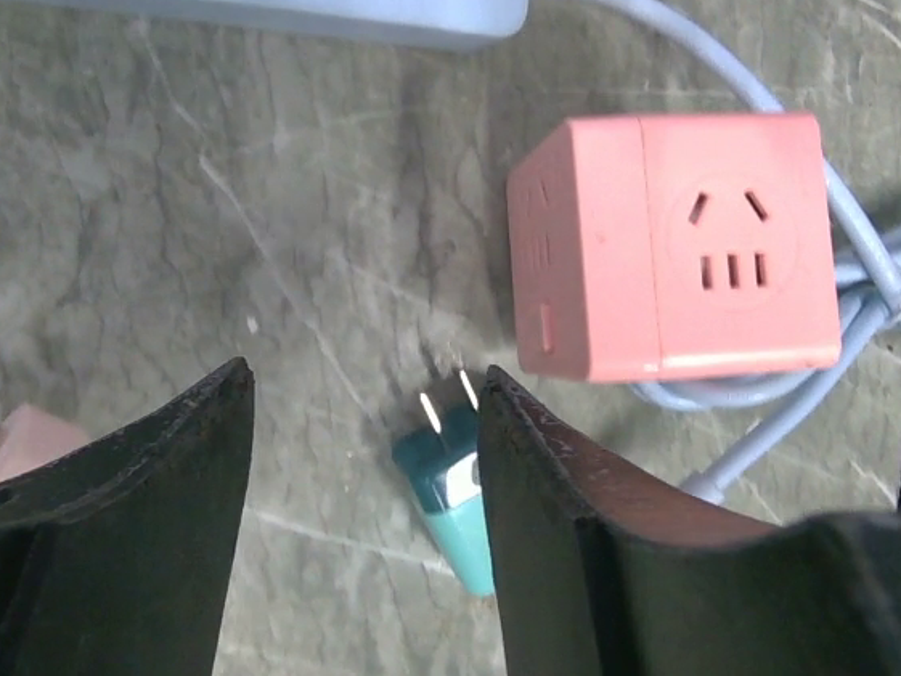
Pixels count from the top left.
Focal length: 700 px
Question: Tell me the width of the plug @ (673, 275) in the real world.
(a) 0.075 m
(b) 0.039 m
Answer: (a) 0.075 m

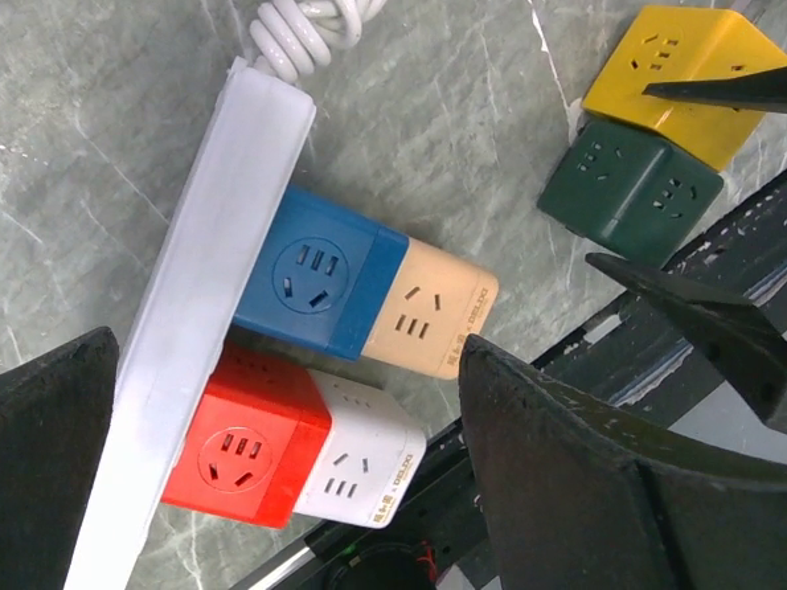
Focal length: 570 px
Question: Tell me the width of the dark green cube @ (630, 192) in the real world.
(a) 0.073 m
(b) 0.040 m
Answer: (a) 0.073 m

